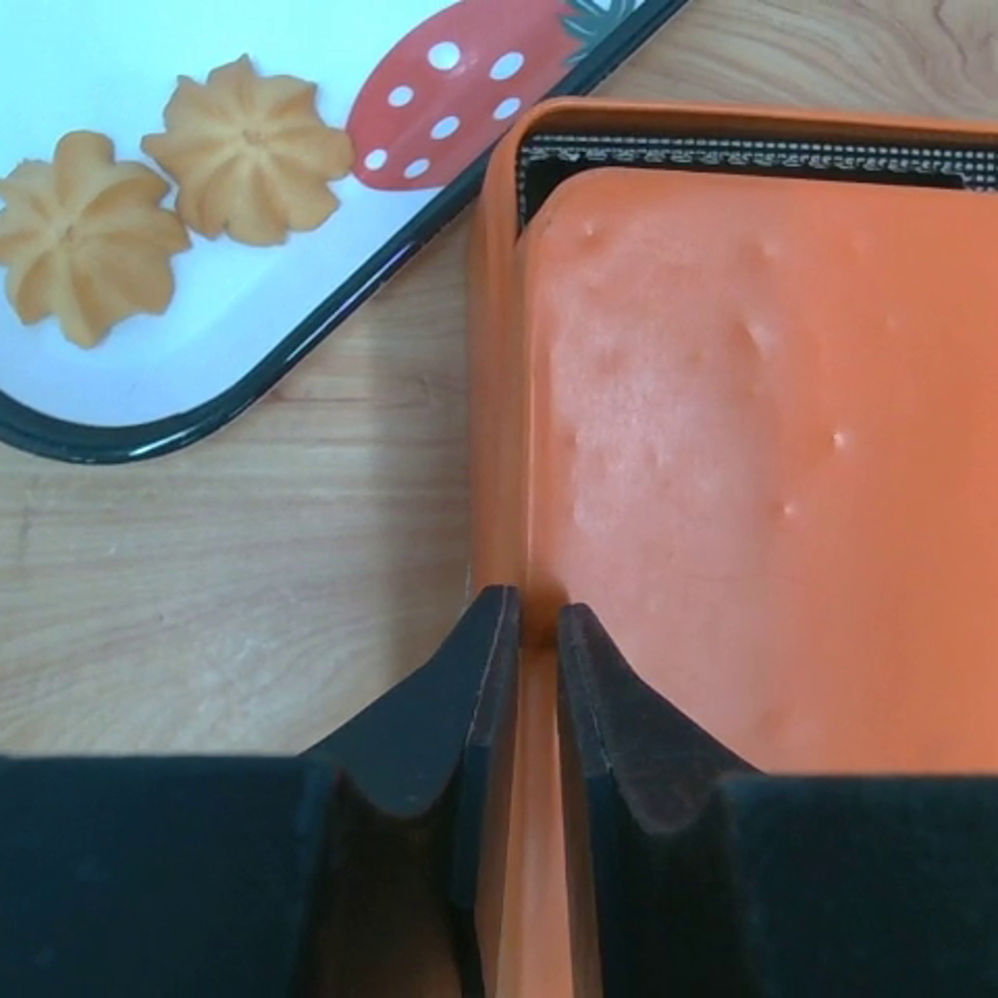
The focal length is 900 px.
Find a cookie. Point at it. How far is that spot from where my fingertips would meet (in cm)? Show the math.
Where the fingertips would meet: pixel (535, 620), depth ≈ 14.9 cm
Cookie: pixel (86, 229), depth ≈ 20.1 cm
Ahead = object depth − fingertip depth = 20.1 − 14.9 = 5.2 cm
Right of the fingertips ≈ -10.2 cm
Down from the fingertips ≈ -8.1 cm
Total distance = √(ahead² + right² + down²) = √(5.2² + (-10.2)² + (-8.1)²) = 14.0 cm
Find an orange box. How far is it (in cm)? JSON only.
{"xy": [942, 452], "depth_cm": 16.6}
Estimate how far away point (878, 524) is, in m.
0.16
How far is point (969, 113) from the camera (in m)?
0.24
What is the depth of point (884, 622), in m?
0.16
